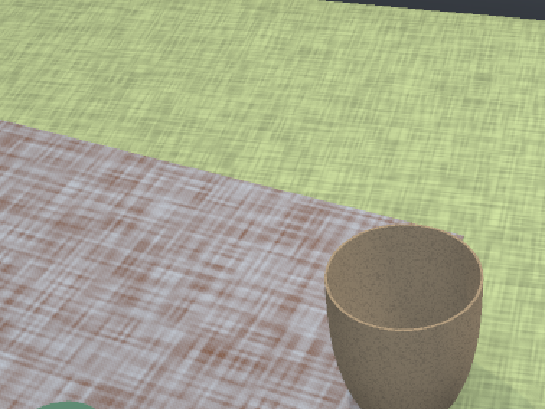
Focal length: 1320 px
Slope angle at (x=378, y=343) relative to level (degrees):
89
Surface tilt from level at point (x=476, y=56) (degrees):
0
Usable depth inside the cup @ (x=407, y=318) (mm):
79
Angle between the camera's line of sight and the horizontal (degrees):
39
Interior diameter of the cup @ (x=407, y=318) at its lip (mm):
84
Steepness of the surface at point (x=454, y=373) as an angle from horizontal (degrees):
83
